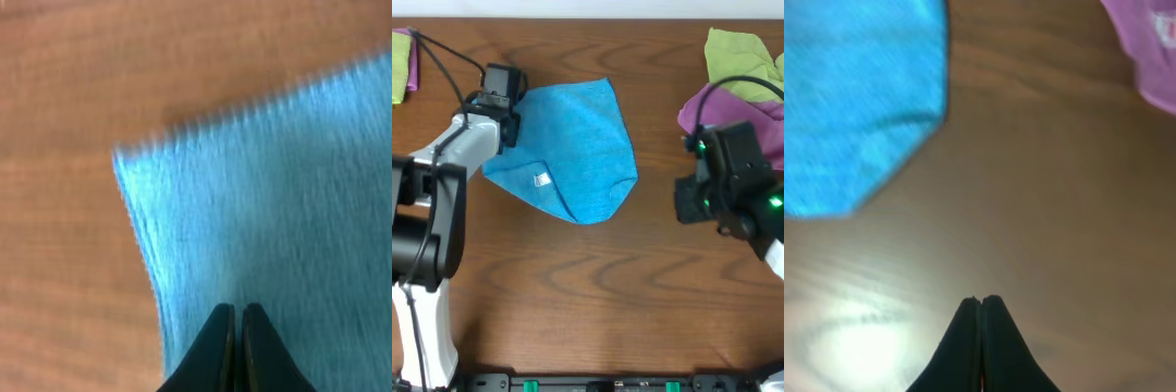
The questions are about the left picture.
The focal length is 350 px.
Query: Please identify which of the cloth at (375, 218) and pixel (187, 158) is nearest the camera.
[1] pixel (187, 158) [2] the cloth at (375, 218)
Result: 2
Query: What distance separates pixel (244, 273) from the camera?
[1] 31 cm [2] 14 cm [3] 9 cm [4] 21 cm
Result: 3
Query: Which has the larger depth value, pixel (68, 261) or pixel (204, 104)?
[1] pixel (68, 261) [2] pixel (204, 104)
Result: 1
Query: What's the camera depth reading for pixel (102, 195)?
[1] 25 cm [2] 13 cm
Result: 2
